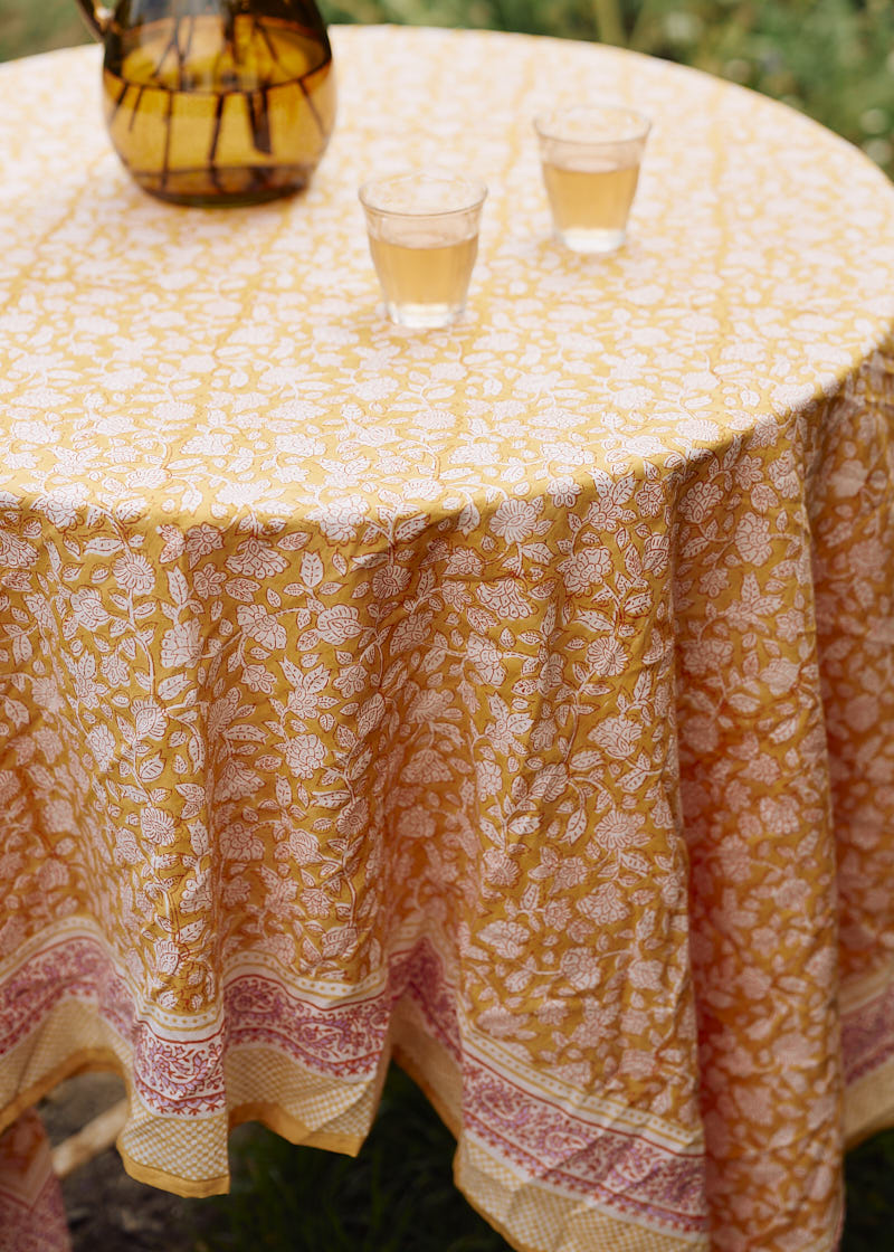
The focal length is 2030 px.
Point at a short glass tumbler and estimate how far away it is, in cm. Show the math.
Position in the image: (424, 243)
Edges: (421, 170), (426, 326)
Size in pixels = √((426 − 421)² + (326 − 170)²) = 156 px
Physical size ≈ 9.2 cm
Depth = focal length × physical size / size in pixels = 2030 × 9.2 / 156 = 119.7 cm
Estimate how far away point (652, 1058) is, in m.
1.214
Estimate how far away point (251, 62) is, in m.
1.301
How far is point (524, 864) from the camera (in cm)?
114.4
